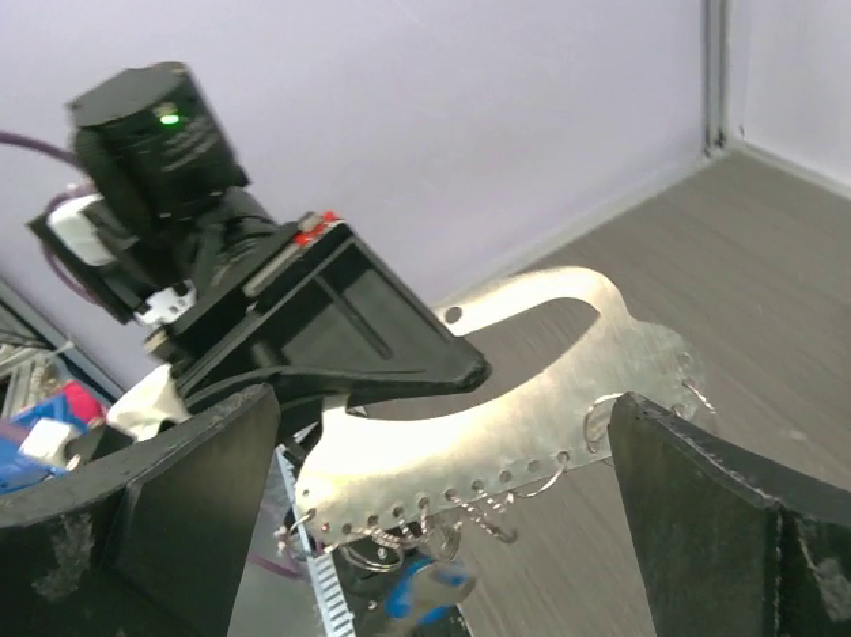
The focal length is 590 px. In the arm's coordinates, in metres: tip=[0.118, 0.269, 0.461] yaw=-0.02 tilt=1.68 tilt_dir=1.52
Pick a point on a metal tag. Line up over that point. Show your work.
Metal tag: at (389, 469)
Where the gripper would land: (488, 500)
Offset right in the picture ~ -0.034 m
Offset up in the picture ~ 0.017 m
Picture right, in the arm's axes = (cos(yaw), sin(yaw)) = (cos(-0.02), sin(-0.02)) = (1.000, -0.020)
Picture up, in the arm's axes = (-sin(yaw), cos(yaw)) = (0.020, 1.000)
Move = offset right * picture right + offset up * picture up = -0.034 * (1.000, -0.020) + 0.017 * (0.020, 1.000) = (-0.034, 0.018) m
New position = tip + move = (0.118, 0.269) + (-0.034, 0.018) = (0.084, 0.287) m
Distance to move = sqrt((-0.034)**2 + 0.018**2) = 0.038 m
Lined up already (within 0.02 m)? 0.038 >= 0.02, so no
